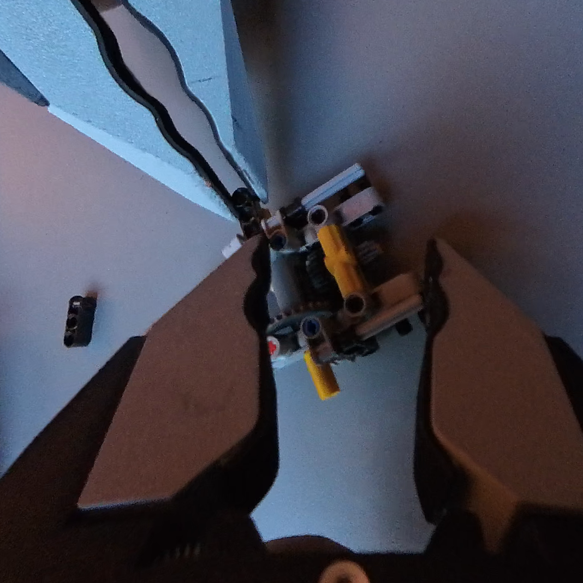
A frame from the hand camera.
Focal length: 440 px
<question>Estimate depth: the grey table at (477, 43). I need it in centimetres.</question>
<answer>14.6</answer>
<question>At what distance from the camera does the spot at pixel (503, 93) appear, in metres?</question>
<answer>0.141</answer>
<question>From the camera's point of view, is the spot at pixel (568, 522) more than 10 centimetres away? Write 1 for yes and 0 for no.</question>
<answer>0</answer>
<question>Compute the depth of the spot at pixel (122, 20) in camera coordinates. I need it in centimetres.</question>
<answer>22.7</answer>
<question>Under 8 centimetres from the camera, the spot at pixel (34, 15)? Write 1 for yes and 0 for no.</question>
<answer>0</answer>
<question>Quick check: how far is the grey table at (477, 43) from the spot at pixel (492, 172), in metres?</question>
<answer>0.048</answer>
